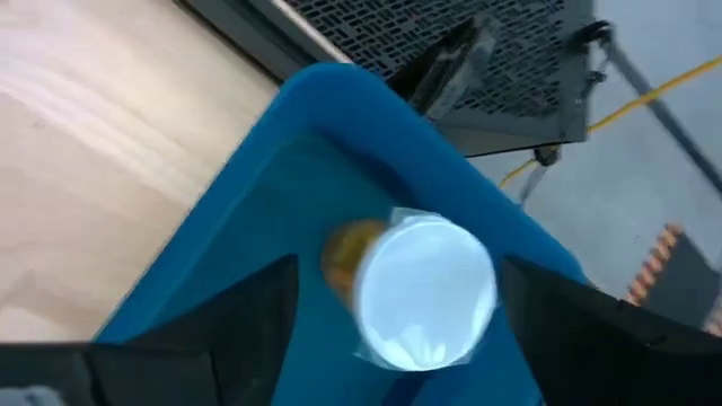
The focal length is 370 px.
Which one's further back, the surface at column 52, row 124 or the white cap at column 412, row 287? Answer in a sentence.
I'd go with the surface at column 52, row 124.
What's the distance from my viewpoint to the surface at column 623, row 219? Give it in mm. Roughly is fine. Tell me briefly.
Depth: 1337 millimetres.
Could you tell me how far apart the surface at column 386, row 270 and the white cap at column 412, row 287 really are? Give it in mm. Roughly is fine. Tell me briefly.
Around 9 millimetres.
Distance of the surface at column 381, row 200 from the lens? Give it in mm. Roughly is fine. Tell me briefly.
167 millimetres, roughly.
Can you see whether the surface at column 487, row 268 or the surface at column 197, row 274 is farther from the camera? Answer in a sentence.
The surface at column 197, row 274 sits farther back.
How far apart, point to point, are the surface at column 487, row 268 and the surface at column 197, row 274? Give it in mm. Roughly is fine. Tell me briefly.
Somewhere around 109 millimetres.
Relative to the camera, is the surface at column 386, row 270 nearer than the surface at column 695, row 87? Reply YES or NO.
YES
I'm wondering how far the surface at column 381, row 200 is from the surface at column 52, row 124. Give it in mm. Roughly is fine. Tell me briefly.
Around 128 millimetres, point to point.
